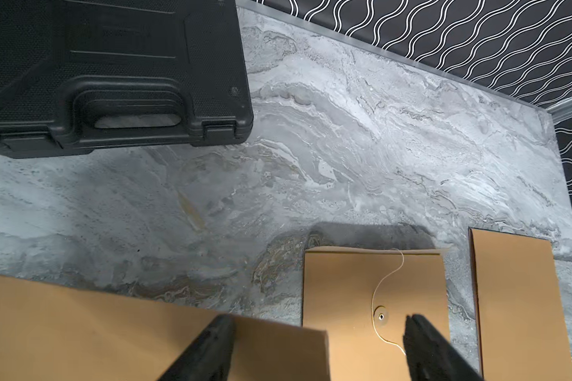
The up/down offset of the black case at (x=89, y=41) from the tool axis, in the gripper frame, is 8.9 centimeters up.
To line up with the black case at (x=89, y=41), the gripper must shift left.
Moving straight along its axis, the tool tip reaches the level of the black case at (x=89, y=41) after 21.4 centimeters.
